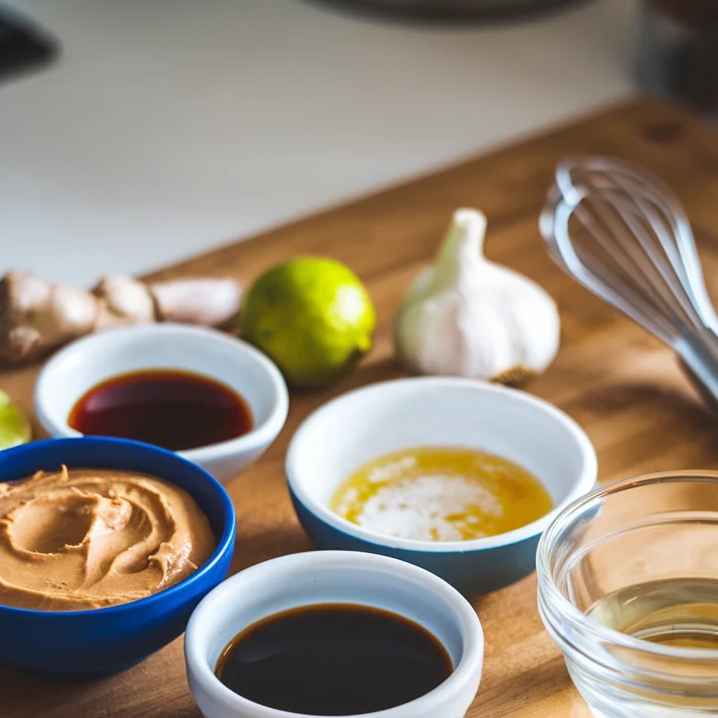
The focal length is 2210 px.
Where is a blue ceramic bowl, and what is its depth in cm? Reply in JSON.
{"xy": [84, 625], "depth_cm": 66.5}
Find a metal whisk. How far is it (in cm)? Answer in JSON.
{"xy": [674, 306], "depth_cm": 84.6}
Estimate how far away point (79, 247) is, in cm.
99.1
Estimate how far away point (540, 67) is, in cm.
115.3
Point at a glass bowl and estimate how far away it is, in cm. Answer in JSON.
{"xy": [701, 609], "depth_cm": 70.2}
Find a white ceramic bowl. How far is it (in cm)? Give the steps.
Pixel: (448, 427)
Edges: (286, 462), (596, 474)
Apparent span = √((596 - 286)² + (474 - 462)²) = 310 px
Physical span ≈ 10.8 cm
Distance from the camera = focal length · physical span / apparent span = 2210 · 10.8 / 310 = 77.0 cm
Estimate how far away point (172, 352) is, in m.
0.82
